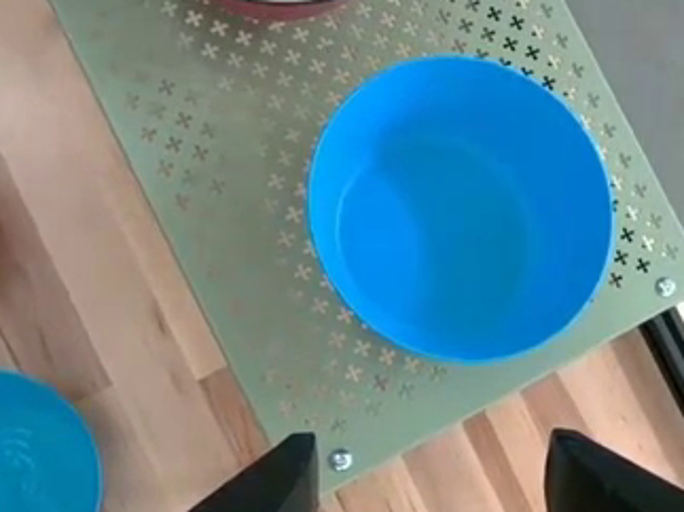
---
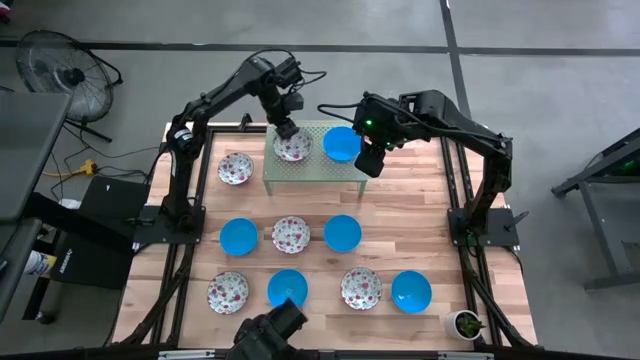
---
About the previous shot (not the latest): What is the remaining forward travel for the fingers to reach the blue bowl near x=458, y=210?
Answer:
20.9 cm in the pointing direction.
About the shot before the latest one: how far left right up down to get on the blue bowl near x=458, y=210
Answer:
Correction is 2.7 cm to the right and 0.3 cm up.
